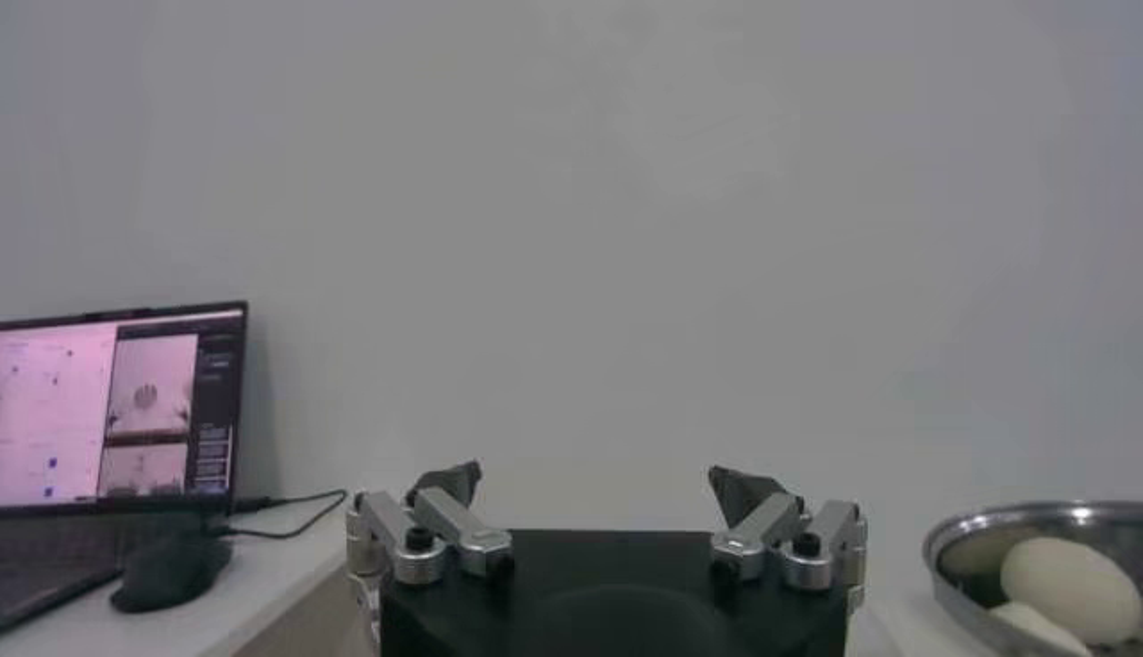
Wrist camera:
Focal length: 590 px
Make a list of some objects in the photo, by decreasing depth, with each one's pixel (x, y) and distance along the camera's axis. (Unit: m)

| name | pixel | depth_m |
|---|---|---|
| laptop | [118, 431] | 0.693 |
| black computer mouse | [172, 572] | 0.455 |
| metal bowl | [965, 554] | 0.452 |
| white egg | [1070, 584] | 0.407 |
| white egg | [1017, 615] | 0.379 |

